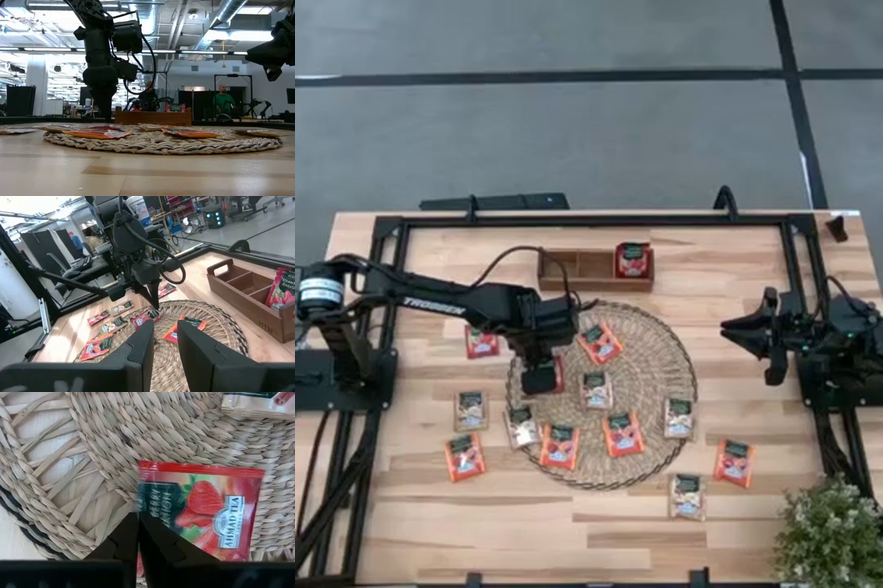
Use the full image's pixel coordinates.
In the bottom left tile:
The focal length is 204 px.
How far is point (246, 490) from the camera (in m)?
0.12
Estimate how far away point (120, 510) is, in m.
0.13
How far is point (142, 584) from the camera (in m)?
0.13
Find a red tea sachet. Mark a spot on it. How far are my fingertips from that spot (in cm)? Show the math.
Where the fingertips would meet: at (139, 522), depth ~ 11.0 cm
Red tea sachet: at (198, 516), depth ~ 11.5 cm
Forward = object depth - fingertip depth = 11.5 - 11.0 = 0.5 cm
Right of the fingertips ~ 3.4 cm
Down from the fingertips ~ -0.2 cm
Total distance = sqrt(forward**2 + right**2 + down**2) = sqrt(0.5**2 + 3.4**2 + (-0.2)**2) = 3.4 cm
